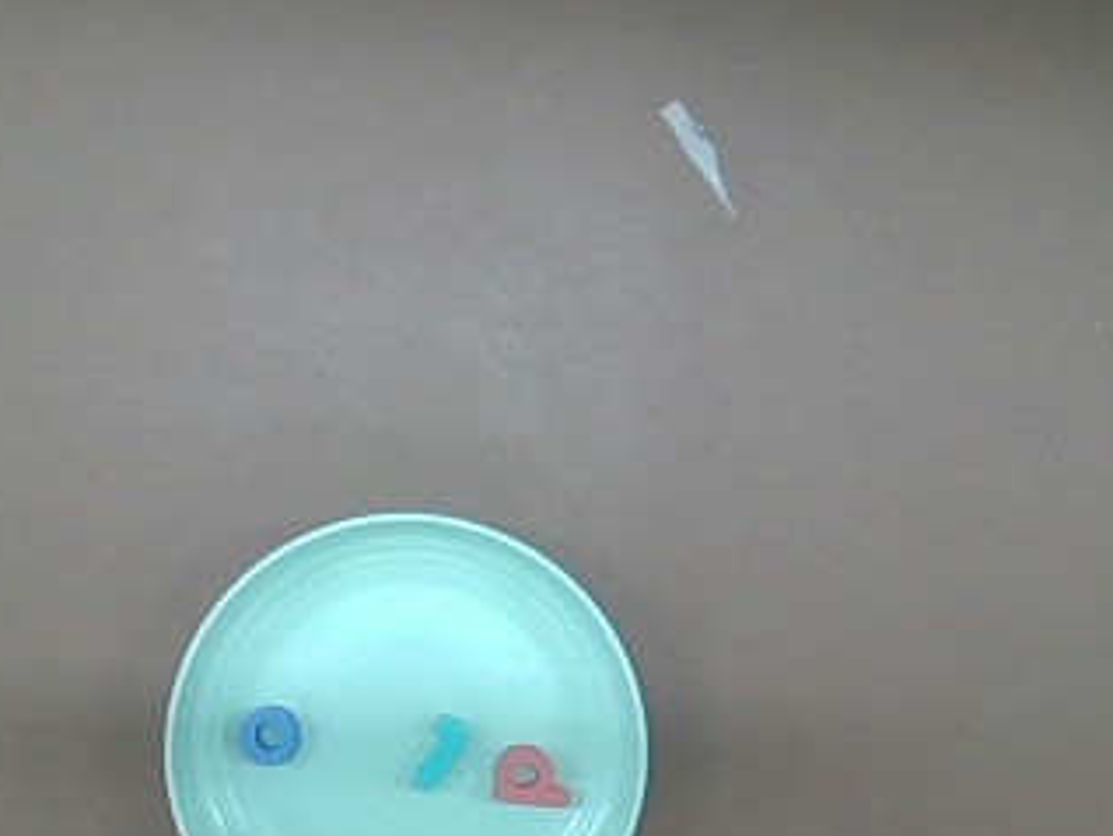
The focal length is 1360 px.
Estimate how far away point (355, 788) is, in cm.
57.6
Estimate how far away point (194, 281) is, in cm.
57.2
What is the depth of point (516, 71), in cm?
56.7
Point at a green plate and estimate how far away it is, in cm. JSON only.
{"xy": [404, 750], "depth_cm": 57.6}
